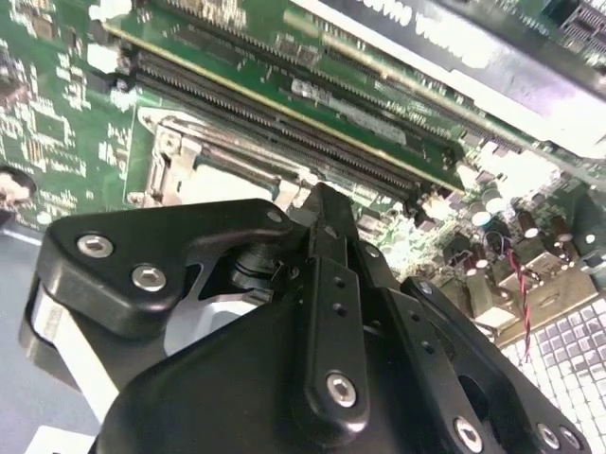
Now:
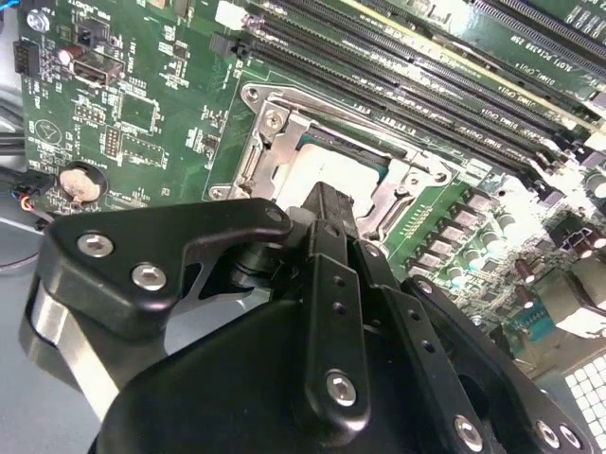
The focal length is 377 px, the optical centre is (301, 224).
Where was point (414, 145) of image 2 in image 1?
[301, 170]
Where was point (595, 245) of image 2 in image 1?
[477, 265]
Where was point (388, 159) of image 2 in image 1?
[279, 180]
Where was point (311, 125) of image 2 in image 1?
[204, 148]
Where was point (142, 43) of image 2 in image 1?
[41, 68]
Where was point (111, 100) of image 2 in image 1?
[24, 116]
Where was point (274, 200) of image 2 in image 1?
hidden
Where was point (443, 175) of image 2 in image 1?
hidden
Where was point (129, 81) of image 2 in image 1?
[36, 100]
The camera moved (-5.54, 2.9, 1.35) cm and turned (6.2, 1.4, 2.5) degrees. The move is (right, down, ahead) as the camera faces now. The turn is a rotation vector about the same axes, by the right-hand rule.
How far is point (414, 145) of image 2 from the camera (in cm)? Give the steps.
Same point in image 1: (301, 170)
Lens distortion: small
With the camera's turn undone = (301, 170) rotated by (-6.2, -1.4, -2.5) degrees = (290, 211)
Parallax in x = 290 - 414 = -124 px
Pixels from centre = 290 - 301 = -11 px
Depth = (focal length * move right - pixels from centre * move ahead) / parallax = (377 * (-5.54) - (-11) * 1.35) / (-124) = (-2088.58 - (-14.85)) / (-124) = -2073.73 / (-124) = 16.7 cm
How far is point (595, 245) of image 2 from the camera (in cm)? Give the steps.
Same point in image 1: (477, 265)
Lens distortion: small
With the camera's turn undone = (477, 265) rotated by (-6.2, -1.4, -2.5) degrees = (471, 299)
Parallax in x = 471 - 595 = -124 px
Pixels from centre = 471 - 301 = 170 px
Depth = (focal length * move right - pixels from centre * move ahead) / parallax = (377 * (-5.54) - 170 * 1.35) / (-124) = (-2088.58 - 229.5) / (-124) = -2318.08 / (-124) = 18.7 cm
